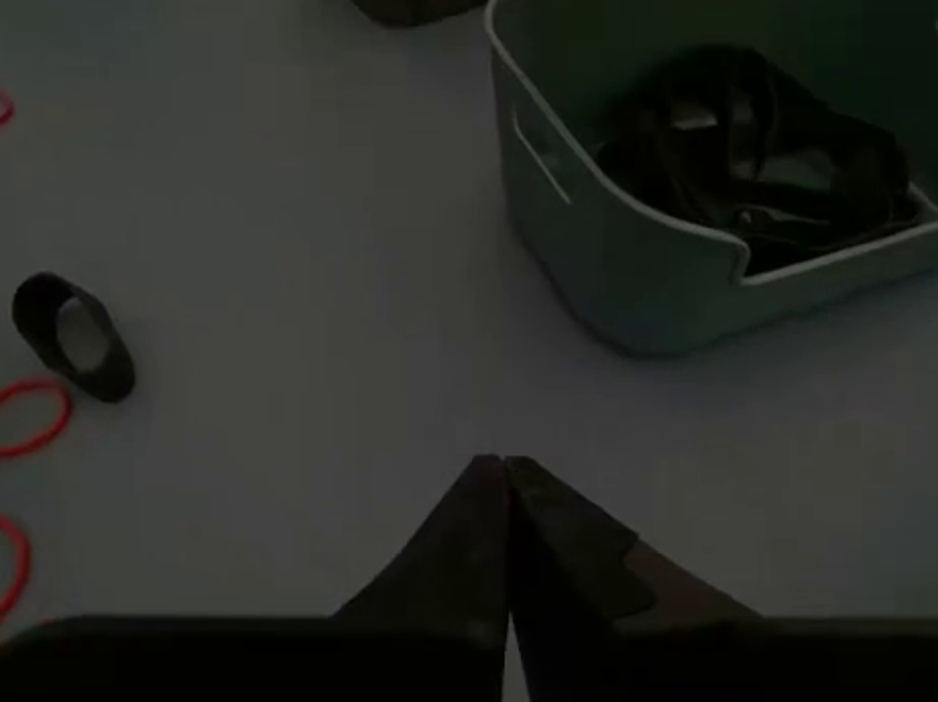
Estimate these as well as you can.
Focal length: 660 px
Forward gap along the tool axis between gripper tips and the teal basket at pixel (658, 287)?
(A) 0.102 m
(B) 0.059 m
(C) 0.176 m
(A)
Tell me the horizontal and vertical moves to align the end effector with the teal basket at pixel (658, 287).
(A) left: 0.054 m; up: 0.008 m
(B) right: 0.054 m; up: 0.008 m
(B)
